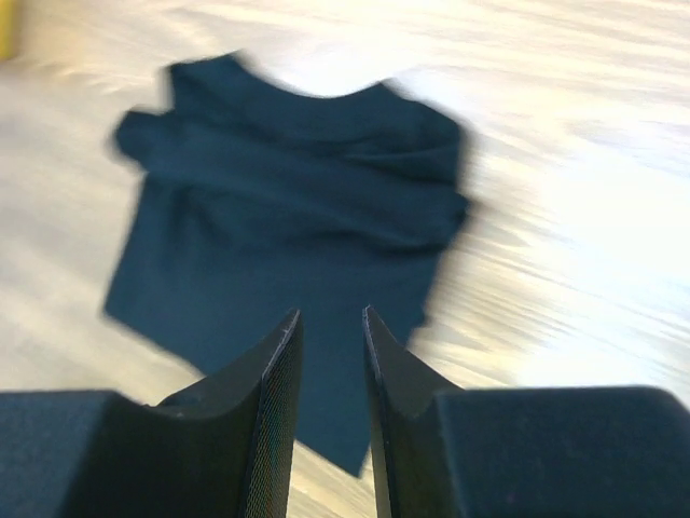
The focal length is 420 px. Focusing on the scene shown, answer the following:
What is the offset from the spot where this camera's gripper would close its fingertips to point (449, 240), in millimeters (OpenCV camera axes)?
(71, -33, 122)

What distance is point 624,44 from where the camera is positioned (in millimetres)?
225

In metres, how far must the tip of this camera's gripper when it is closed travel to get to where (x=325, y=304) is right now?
0.16

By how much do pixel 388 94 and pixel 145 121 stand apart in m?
0.20

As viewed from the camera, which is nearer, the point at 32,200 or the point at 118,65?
the point at 118,65

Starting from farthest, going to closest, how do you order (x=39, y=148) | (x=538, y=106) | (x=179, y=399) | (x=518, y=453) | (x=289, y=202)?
1. (x=39, y=148)
2. (x=289, y=202)
3. (x=538, y=106)
4. (x=179, y=399)
5. (x=518, y=453)

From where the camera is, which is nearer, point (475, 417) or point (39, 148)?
point (475, 417)

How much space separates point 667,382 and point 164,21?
0.43 m

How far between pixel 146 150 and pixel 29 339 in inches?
10.91

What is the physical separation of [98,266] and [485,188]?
352mm

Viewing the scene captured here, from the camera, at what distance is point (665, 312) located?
235 millimetres

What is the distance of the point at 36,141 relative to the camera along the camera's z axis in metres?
0.41

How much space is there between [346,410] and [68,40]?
0.40m

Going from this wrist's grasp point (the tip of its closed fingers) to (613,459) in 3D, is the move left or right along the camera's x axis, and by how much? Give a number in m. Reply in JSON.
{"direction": "right", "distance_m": 0.025}

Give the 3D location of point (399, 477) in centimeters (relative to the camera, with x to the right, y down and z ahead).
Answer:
(0.7, 3.1, 6.1)

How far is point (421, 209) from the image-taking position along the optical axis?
0.27 metres

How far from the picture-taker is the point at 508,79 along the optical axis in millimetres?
248

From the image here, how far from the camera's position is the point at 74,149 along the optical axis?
0.39 meters

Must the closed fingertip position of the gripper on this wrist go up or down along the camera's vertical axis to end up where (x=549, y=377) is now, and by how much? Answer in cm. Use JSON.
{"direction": "down", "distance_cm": 5.3}

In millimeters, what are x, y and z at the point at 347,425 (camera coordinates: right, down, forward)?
(0, 118, 303)

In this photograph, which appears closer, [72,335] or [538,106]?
[538,106]

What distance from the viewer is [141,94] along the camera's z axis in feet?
1.15

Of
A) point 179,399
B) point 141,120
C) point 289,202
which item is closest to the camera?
point 179,399

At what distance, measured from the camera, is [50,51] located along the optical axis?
382 mm

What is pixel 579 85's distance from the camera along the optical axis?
0.771ft

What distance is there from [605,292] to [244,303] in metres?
0.25

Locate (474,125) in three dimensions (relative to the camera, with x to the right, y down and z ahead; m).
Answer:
(0.078, -0.083, 0.258)
